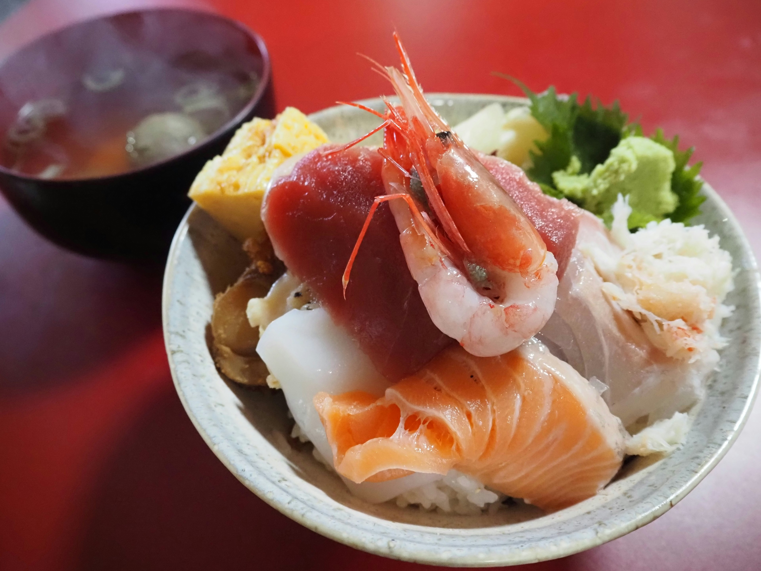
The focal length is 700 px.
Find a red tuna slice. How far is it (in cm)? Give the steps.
Pixel: (328, 243)
Endpoints: (300, 161), (415, 371)
Apparent span = √((415 − 300)² + (371 − 161)²) = 239 px
Physical span ≈ 6.0 cm
Distance = focal length × physical span ÷ apparent span = 700 × 6.0 ÷ 239 = 17.6 cm
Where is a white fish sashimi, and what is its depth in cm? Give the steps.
Pixel: (618, 343)
Endpoints: (565, 273), (671, 415)
Apparent span = √((671 − 565)² + (415 − 273)²) = 177 px
Physical span ≈ 4.4 cm
Distance = focal length × physical span ÷ apparent span = 700 × 4.4 ÷ 177 = 17.4 cm
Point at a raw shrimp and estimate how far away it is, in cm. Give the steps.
Pixel: (459, 228)
Endpoints: (377, 64), (518, 345)
Apparent span = √((518 − 377)² + (345 − 64)²) = 314 px
Physical span ≈ 7.0 cm
Distance = focal length × physical span ÷ apparent span = 700 × 7.0 ÷ 314 = 15.6 cm
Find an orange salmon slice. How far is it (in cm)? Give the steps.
Pixel: (483, 426)
Endpoints: (321, 417), (625, 433)
Apparent span = √((625 − 321)² + (433 − 417)²) = 304 px
Physical span ≈ 7.0 cm
Distance = focal length × physical span ÷ apparent span = 700 × 7.0 ÷ 304 = 16.1 cm
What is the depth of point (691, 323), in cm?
17.5
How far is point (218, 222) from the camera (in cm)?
21.1
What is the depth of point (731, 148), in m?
0.292
